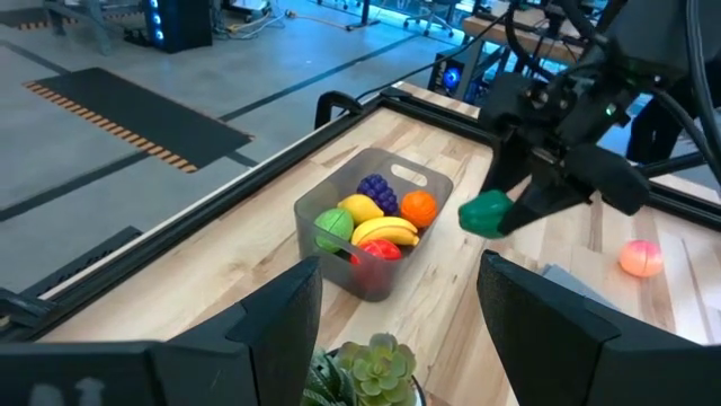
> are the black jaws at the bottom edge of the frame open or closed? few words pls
Open, jaws apart
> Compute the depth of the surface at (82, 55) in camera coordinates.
2.86 m
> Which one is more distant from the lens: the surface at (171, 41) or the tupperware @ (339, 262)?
The surface at (171, 41)
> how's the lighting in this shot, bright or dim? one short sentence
The scene is brightly lit.
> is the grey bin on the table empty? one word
No
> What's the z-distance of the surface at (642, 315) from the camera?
0.47 m
